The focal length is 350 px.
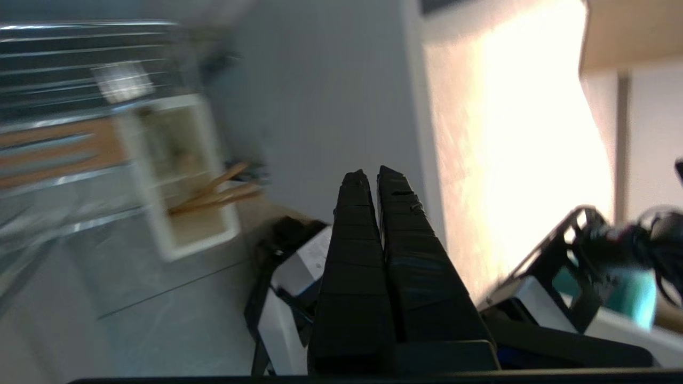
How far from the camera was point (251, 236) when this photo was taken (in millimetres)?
1018

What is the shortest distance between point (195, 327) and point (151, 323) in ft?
0.356

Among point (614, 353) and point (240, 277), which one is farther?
point (240, 277)

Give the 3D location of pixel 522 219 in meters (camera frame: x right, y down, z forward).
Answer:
(0.817, 0.105, 1.575)

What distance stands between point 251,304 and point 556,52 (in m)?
1.769

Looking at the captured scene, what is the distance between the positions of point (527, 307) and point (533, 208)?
122.0 centimetres

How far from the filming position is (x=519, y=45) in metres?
1.558

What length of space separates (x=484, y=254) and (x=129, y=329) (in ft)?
4.283

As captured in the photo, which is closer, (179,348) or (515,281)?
(515,281)

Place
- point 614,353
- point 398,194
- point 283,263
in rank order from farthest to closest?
point 283,263 → point 614,353 → point 398,194

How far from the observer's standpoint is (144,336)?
2.975ft

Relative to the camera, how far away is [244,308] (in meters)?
0.997

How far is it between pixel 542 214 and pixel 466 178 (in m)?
0.505

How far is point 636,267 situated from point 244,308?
898mm

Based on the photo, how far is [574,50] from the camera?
170.9cm

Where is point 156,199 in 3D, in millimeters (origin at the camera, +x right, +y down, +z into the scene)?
(-188, 3, 349)

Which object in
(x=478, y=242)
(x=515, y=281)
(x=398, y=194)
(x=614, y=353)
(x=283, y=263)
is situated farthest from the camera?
(x=478, y=242)

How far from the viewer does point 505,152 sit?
1531 millimetres

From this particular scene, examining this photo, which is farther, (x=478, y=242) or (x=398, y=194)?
(x=478, y=242)

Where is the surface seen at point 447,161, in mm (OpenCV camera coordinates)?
(424, -141, 1398)

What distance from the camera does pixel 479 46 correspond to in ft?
4.852

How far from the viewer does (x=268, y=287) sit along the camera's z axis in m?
0.803

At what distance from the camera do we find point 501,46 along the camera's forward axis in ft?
4.977
